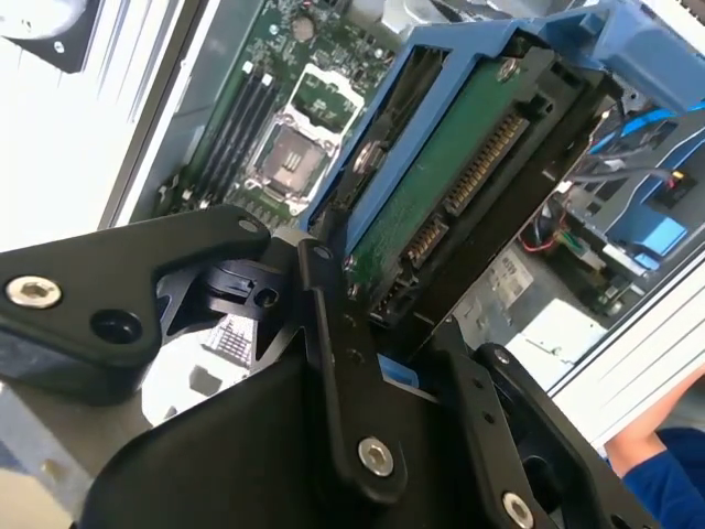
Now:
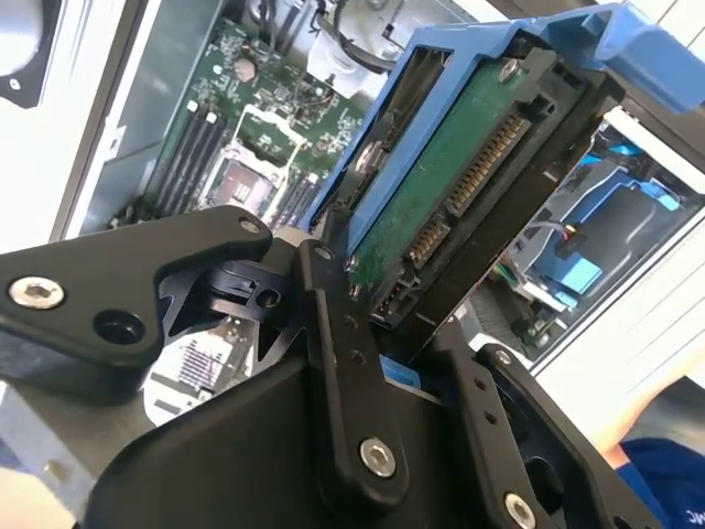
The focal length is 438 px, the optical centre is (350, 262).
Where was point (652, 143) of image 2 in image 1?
out of view
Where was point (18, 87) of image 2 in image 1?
[62, 50]
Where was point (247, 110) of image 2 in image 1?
[306, 70]
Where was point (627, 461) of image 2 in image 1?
[663, 449]
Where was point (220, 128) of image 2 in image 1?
[275, 91]
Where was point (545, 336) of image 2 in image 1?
[618, 304]
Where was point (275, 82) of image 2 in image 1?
[334, 42]
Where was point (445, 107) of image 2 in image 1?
moved
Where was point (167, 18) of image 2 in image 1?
out of view
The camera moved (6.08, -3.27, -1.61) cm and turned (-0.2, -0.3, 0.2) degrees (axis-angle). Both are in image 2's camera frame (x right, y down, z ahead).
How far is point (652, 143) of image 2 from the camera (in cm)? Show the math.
Same point in image 1: out of view, so can't triangulate
Estimated depth ≈ 29.8 cm
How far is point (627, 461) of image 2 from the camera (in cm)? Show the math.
Same point in image 1: (663, 449)
Lens distortion: small
Without the rotation = (663, 449) rotated by (0.2, 0.3, -0.2) degrees = (667, 447)
Shift in x = 667 − 627 = 40 px
Pixels from centre = 667 − 350 = 317 px
Depth = (focal length × move right − pixels from centre × move ahead) ÷ shift = (438 × 6.08 − 317 × (-1.61)) ÷ 40 = (2663.04 − (-510.37)) ÷ 40 = 3173.41 ÷ 40 = 79.3 cm
